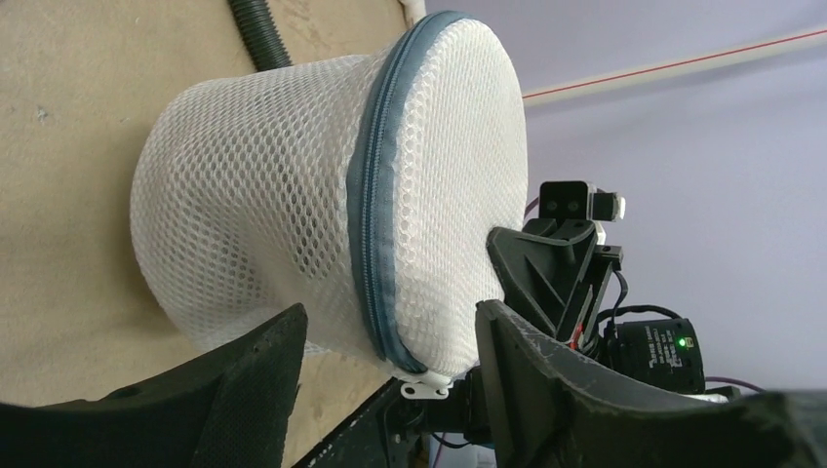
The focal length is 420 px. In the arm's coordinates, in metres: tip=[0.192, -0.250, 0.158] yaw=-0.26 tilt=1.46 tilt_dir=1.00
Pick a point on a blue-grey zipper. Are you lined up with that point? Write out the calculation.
Blue-grey zipper: at (375, 195)
Going straight down, the gripper lands at: (397, 308)
Gap right in the image ~ -0.031 m
Gap up in the image ~ 0.028 m
Image right, in the arm's axes = (cos(yaw), sin(yaw)) = (cos(-0.26), sin(-0.26)) = (0.966, -0.257)
Image up, in the arm's axes = (-sin(yaw), cos(yaw)) = (0.257, 0.966)
Move = gap right * image right + gap up * image up = -0.031 * (0.966, -0.257) + 0.028 * (0.257, 0.966) = (-0.023, 0.035) m
New position = tip + move = (0.192, -0.250) + (-0.023, 0.035) = (0.169, -0.215) m
Length of the move = sqrt((-0.023)**2 + 0.035**2) = 0.042 m
Lined up (within 0.02 m)? 0.042 >= 0.02, so no
